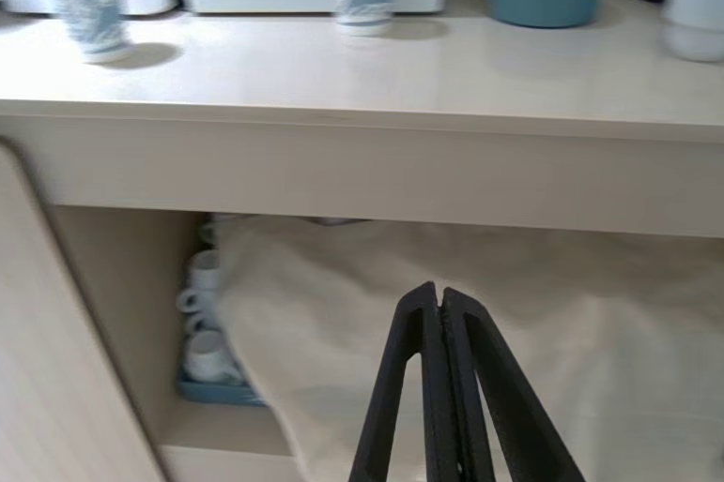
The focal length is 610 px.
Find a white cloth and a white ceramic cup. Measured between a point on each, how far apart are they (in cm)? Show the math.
White cloth: pixel (617, 308), depth ≈ 73.8 cm
White ceramic cup: pixel (212, 369), depth ≈ 87.8 cm
Gap across the image ≈ 53.5 cm
Depth gap = 87.8 - 73.8 = 14.0 cm
Straight-line distance = √(gap across the image² + depth gap²) = √(53.5² + 14.0²) = 55.3 cm
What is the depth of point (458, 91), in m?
0.51
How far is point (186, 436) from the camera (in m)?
0.86
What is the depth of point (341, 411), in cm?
83.7
